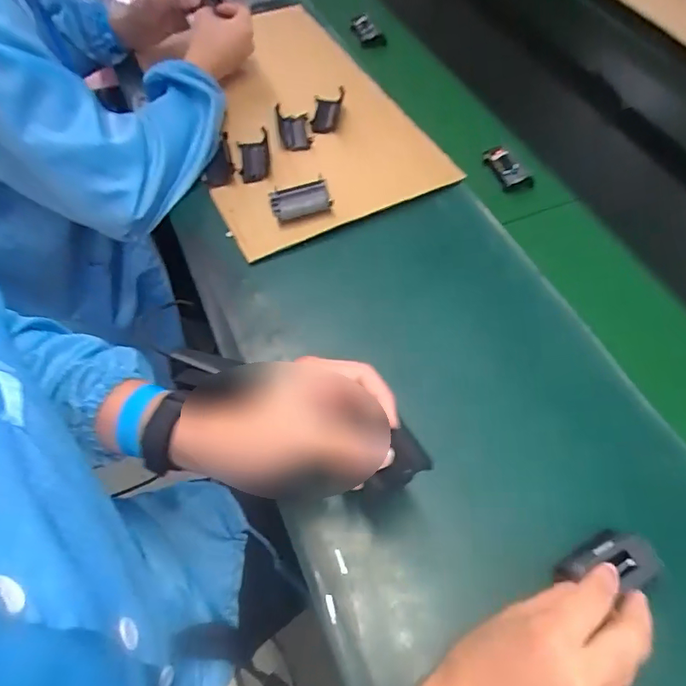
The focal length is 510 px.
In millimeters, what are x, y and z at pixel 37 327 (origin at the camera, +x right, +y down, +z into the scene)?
(-274, -15, 464)

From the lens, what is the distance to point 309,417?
1.249ft

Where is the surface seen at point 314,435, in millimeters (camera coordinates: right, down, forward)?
(-21, 68, 378)

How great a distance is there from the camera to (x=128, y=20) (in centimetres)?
84.5

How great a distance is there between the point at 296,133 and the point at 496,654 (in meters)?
0.639

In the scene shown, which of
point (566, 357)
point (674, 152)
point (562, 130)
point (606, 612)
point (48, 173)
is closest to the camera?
point (606, 612)

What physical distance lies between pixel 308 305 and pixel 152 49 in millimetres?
631

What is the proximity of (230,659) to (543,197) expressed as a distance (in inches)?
24.66

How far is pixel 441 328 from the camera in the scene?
20.92 inches

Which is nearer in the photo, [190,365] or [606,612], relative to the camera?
[606,612]

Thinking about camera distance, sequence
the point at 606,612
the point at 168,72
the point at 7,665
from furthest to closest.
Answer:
the point at 168,72 > the point at 606,612 > the point at 7,665

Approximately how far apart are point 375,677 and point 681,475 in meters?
0.310

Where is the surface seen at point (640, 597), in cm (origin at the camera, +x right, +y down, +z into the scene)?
(21.0, 17.9, 35.7)

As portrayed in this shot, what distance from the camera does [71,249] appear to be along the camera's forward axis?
75.7 cm

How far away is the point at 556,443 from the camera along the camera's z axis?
1.525 ft

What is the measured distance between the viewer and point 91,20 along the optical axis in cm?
75.1

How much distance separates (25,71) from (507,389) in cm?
55.9

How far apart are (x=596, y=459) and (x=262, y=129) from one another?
55.3cm

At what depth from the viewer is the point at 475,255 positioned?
563 mm

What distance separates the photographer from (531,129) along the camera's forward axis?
0.823m

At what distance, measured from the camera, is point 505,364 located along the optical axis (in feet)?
1.632

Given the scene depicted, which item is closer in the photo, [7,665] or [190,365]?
[7,665]
